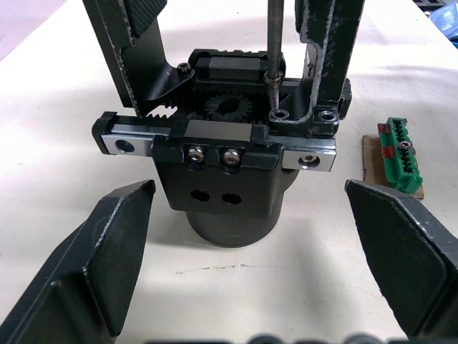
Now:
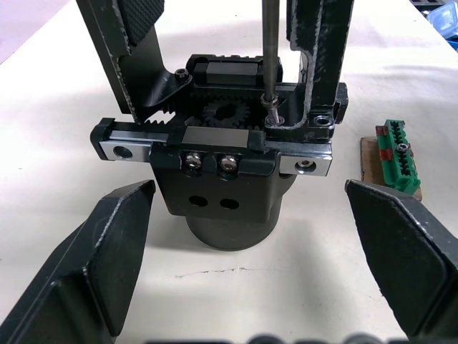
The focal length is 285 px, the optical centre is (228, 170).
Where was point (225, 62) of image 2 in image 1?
[228, 57]
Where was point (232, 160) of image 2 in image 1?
[235, 153]
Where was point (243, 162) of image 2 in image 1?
[246, 156]
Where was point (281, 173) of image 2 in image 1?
[284, 168]
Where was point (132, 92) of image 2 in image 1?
[134, 85]
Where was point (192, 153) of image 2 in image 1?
[194, 147]
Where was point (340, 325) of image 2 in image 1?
[341, 324]
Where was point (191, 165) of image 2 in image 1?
[193, 158]
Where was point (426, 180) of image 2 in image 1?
[428, 178]
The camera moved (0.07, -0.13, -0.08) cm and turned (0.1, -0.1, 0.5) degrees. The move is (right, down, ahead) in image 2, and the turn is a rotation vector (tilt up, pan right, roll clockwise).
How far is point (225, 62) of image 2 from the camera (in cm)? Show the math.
Match in image 1: (228, 57)
Lens distortion: small
Corrected for the turn = (228, 57) rotated by (-0.1, 0.1, -0.5) degrees = (228, 58)
Disparity in y = 58 − 62 = -4 px, too small to triangulate
Depth ≈ 10.4 cm
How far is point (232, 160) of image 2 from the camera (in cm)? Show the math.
Match in image 1: (235, 153)
Lens distortion: small
Corrected for the turn = (235, 153) rotated by (-0.1, 0.1, -0.5) degrees = (235, 153)
Disparity in y = 153 − 160 = -7 px, too small to triangulate
Depth ≈ 7.8 cm
